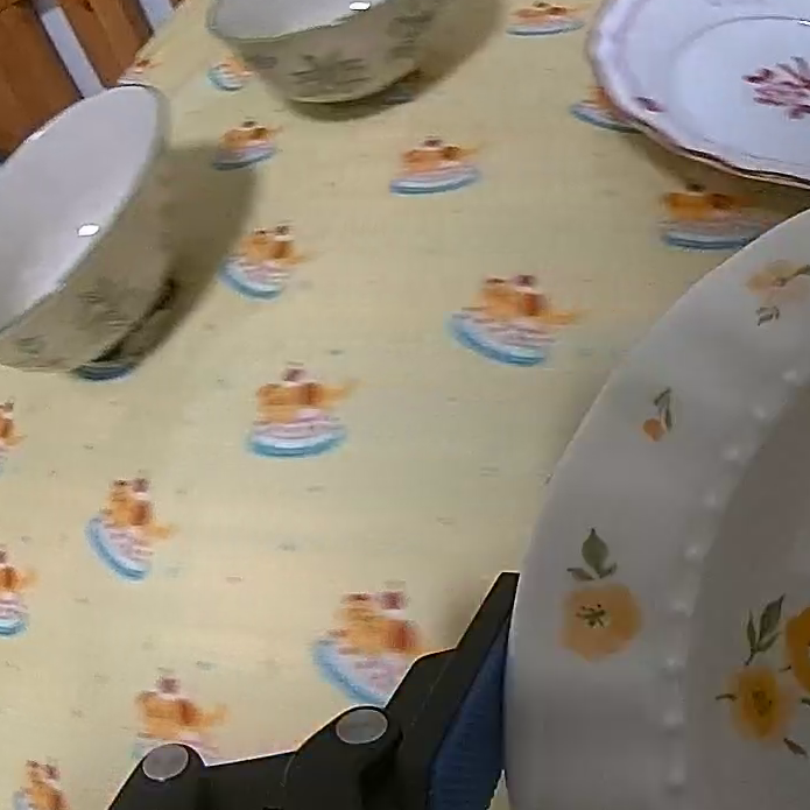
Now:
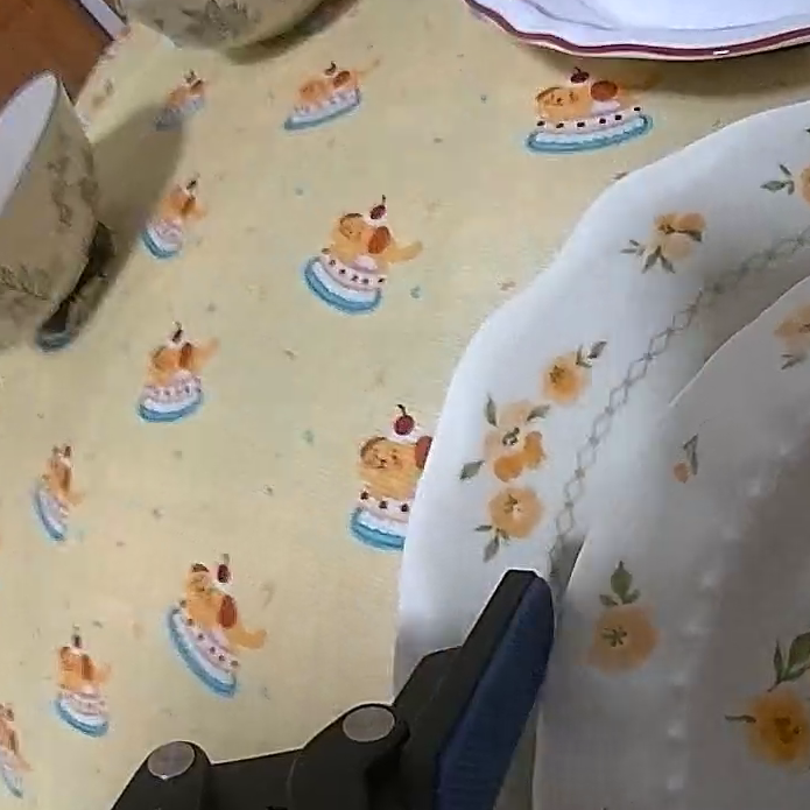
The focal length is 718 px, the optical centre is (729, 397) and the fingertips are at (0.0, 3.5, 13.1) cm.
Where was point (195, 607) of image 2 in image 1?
[356, 636]
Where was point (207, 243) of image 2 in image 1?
[316, 289]
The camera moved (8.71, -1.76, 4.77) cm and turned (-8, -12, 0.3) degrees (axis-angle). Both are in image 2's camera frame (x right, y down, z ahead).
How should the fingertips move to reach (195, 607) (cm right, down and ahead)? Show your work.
Same point in image 1: (356, 636)
Lens distortion: too large to triangulate
Estimated depth ~ 15.8 cm
Right of the camera ~ -15.4 cm
Down from the camera ~ 6.1 cm
Offset = (right, down, depth) - fingertips = (-15.4, 6.1, 15.8) - (0.0, 3.5, 13.1) = (-15.4, 2.6, 2.7) cm
Would the fingertips close on that exact spot? no
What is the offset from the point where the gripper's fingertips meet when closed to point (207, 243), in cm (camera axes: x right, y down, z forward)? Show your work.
Same point in image 1: (316, 289)
Lens distortion: too large to triangulate
Estimated depth ~ 20.6 cm
Right of the camera ~ -19.0 cm
Down from the camera ~ -5.6 cm
Offset = (right, down, depth) - fingertips = (-19.0, -5.6, 20.6) - (0.0, 3.5, 13.1) = (-19.0, -9.1, 7.5) cm
Would the fingertips close on that exact spot? no
